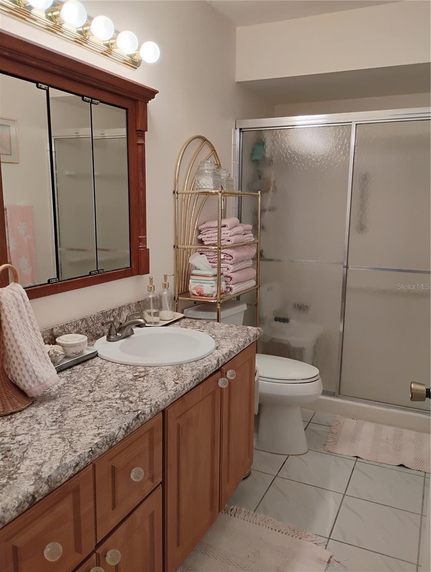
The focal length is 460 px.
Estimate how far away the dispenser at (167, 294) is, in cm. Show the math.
Endpoints: (166, 274), (166, 320)
Real size ≈ 22.1 cm
Size in pixels = 320 - 274 = 46 px
Distance from the camera = focal length * real size / size in pixels = 460 * 22.1 / 46 = 221.0 cm
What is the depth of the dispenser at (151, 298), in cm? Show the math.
Endpoints: (150, 276), (151, 325)
Real size ≈ 22.7 cm
Size in pixels = sqrt((151 - 150)^2 + (325 - 276)^2) = 49 px
Distance from the camera = focal length * real size / size in pixels = 460 * 22.7 / 49 = 213.1 cm
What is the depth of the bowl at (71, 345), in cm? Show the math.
Endpoints: (56, 343), (87, 343)
Real size ≈ 11.6 cm
Size in pixels = 87 - 56 = 31 px
Distance from the camera = focal length * real size / size in pixels = 460 * 11.6 / 31 = 172.1 cm
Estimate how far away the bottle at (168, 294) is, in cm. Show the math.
Endpoints: (166, 274), (166, 320)
Real size ≈ 22.0 cm
Size in pixels = 320 - 274 = 46 px
Distance from the camera = focal length * real size / size in pixels = 460 * 22.0 / 46 = 220.0 cm
